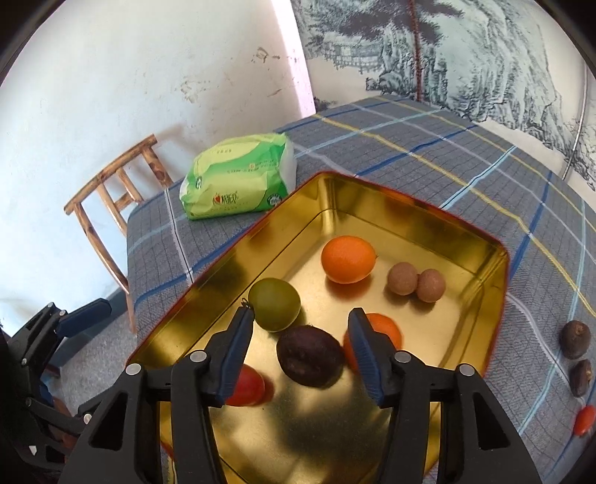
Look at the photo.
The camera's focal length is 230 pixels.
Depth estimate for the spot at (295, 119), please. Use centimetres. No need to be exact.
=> 95 cm
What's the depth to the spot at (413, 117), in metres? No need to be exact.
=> 0.37 m
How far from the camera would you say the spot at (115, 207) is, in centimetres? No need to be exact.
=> 56 cm
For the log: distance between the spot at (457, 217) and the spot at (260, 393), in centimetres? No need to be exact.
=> 18 cm
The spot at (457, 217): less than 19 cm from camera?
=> yes
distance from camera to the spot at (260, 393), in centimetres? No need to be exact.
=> 13 cm
